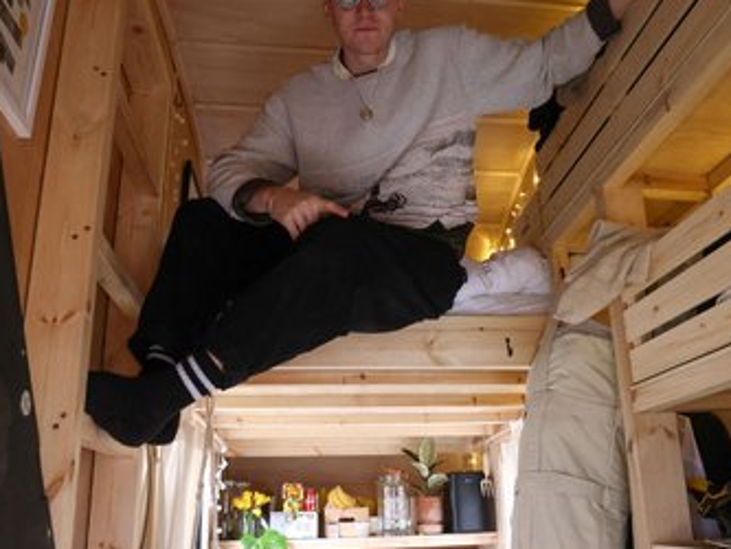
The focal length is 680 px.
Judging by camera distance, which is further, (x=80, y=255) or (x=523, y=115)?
(x=523, y=115)

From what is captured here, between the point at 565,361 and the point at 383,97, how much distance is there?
870 mm

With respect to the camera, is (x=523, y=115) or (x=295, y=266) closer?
(x=295, y=266)

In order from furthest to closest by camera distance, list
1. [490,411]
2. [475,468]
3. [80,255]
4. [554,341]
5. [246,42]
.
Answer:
1. [475,468]
2. [490,411]
3. [246,42]
4. [554,341]
5. [80,255]

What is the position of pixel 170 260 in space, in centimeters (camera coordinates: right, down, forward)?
(-46, -3, 165)

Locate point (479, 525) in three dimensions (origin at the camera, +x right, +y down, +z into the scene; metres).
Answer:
(0.71, 1.55, 4.05)

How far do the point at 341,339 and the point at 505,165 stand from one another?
4.85ft

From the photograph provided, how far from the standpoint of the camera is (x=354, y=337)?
6.85 ft

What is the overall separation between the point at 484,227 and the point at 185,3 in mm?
1883

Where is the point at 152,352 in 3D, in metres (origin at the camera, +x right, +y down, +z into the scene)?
(-0.47, 0.18, 1.54)

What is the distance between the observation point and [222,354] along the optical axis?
1422 mm

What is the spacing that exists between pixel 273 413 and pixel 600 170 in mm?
2050

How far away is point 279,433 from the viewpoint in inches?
152

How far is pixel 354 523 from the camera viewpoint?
4.06 meters

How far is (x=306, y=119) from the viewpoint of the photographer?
6.44ft

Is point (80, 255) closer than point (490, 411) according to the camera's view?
Yes

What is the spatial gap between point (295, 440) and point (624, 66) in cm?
326

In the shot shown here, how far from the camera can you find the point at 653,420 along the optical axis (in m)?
1.59

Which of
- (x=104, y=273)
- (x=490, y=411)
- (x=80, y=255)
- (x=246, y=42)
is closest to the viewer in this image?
(x=80, y=255)

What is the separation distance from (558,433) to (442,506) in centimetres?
268

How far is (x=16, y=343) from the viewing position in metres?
0.97

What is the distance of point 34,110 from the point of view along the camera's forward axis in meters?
1.28

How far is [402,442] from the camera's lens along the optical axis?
14.7 feet
